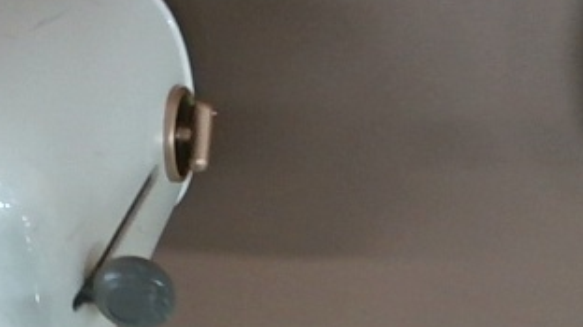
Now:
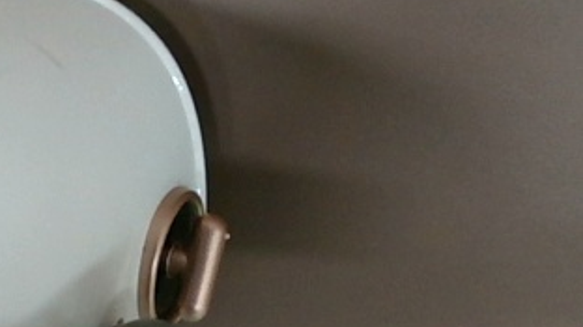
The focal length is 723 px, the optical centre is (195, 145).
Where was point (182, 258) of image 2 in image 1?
[187, 132]
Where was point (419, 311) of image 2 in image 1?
[348, 159]
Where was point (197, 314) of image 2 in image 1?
[201, 167]
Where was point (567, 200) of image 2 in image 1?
[428, 60]
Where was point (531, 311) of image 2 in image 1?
[420, 143]
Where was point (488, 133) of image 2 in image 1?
[373, 23]
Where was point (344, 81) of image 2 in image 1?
[277, 3]
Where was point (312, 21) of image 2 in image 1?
out of view
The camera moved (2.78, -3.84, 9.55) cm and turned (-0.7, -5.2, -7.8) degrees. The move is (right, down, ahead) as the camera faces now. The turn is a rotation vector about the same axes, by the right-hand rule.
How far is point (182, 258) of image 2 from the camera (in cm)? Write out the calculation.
In image 1: (187, 132)
Lens distortion: small
With the camera's turn undone = (187, 132) rotated by (0.7, 5.2, 7.8) degrees = (255, 127)
Shift in y = 127 - 258 = -131 px
Pixels from centre = 127 - 145 = -18 px
Depth = (focal length · move down - pixels from centre · move ahead) / shift = (723 · (-3.84) - (-18) · 9.55) / (-131) = (-2776.32 - (-171.9)) / (-131) = -2604.42 / (-131) = 19.9 cm
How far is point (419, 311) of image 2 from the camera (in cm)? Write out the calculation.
In image 1: (348, 159)
Lens distortion: small
With the camera's turn undone = (348, 159) rotated by (0.7, 5.2, 7.8) degrees = (415, 176)
Shift in y = 176 - 311 = -135 px
Pixels from centre = 176 - 145 = 31 px
Depth = (focal length · move down - pixels from centre · move ahead) / shift = (723 · (-3.84) - 31 · 9.55) / (-135) = (-2776.32 - 296.05) / (-135) = -3072.37 / (-135) = 22.8 cm
